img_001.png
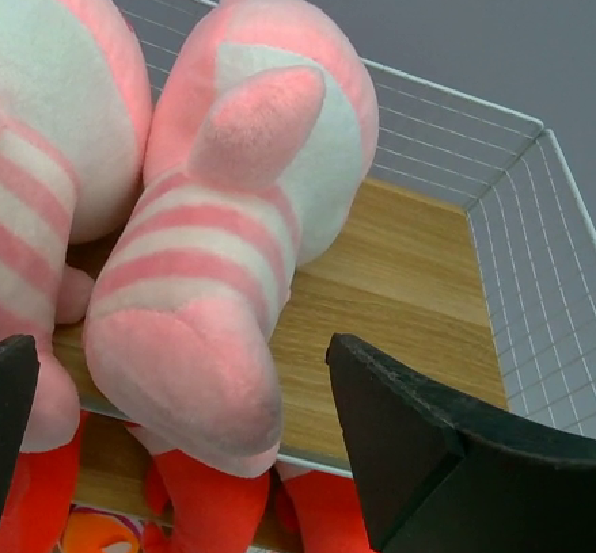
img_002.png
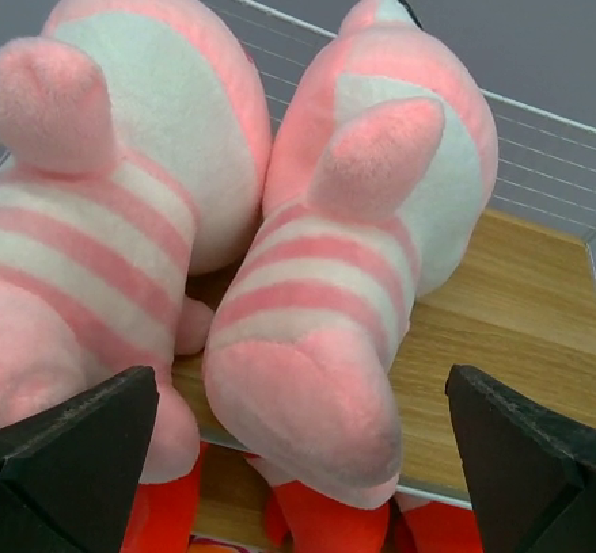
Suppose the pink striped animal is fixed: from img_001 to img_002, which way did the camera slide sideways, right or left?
Left
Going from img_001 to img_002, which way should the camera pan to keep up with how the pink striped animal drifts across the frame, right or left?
Right
